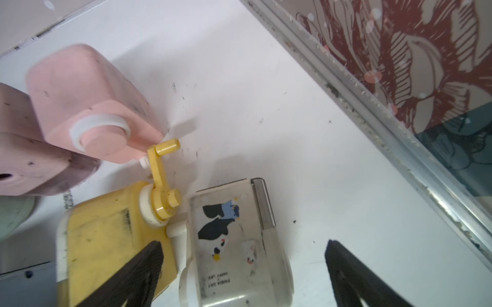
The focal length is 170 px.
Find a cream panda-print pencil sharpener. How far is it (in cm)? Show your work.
Position in the image: (236, 272)
Opposite edges: (188, 242), (280, 242)
Apparent size = 280 − 188 = 92 px
Real size ≈ 6.3 cm
Depth = focal length × real size / apparent size = 170 × 6.3 / 92 = 11.6 cm
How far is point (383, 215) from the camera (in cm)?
15.8
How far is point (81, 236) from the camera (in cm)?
12.5
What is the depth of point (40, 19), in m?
0.266
